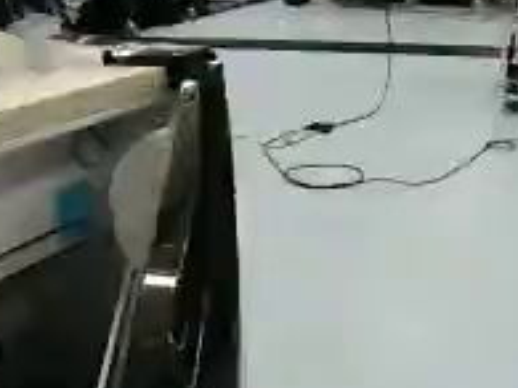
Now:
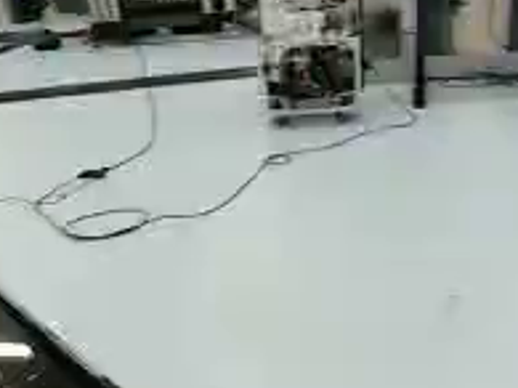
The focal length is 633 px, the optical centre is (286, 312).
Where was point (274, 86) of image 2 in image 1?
[516, 69]
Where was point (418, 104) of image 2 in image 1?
out of view
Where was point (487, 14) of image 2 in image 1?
out of view
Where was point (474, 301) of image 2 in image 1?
out of view
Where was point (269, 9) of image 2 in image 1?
out of view
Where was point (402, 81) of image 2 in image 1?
out of view
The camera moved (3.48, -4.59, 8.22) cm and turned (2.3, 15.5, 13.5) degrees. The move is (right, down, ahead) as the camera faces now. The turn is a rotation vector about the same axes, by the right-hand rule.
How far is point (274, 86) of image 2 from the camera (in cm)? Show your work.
Match in image 1: (516, 69)
Lens distortion: small
Without the rotation = (516, 69) rotated by (-2.3, -15.5, -13.5) degrees = (280, 83)
Shift in x = 280 - 274 = 6 px, too small to triangulate
Depth by eye ≈ 325.8 cm
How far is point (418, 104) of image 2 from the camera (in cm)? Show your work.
Match in image 1: out of view, so can't triangulate
Depth by eye ≈ 349.9 cm
